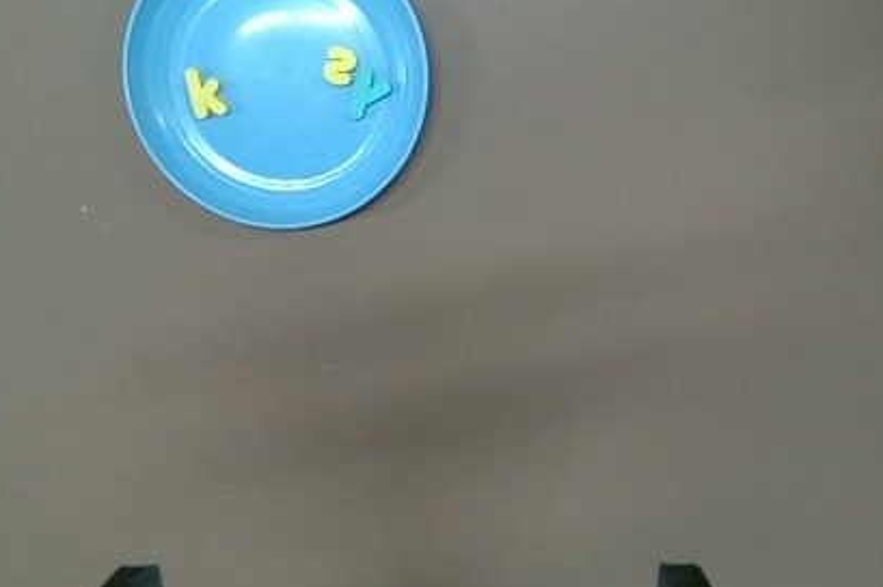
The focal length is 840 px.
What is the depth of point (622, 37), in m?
0.567
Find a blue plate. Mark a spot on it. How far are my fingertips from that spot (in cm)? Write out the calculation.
Where the fingertips would meet: pixel (414, 582), depth ≈ 16.4 cm
Blue plate: pixel (275, 50), depth ≈ 55.7 cm
Ahead = object depth - fingertip depth = 55.7 - 16.4 = 39.3 cm
Right of the fingertips ≈ -11.7 cm
Down from the fingertips ≈ -20.6 cm
Distance = √(ahead² + right² + down²) = √(39.3² + (-11.7)² + (-20.6)²) = 45.9 cm
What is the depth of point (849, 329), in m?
0.620
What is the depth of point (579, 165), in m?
0.585
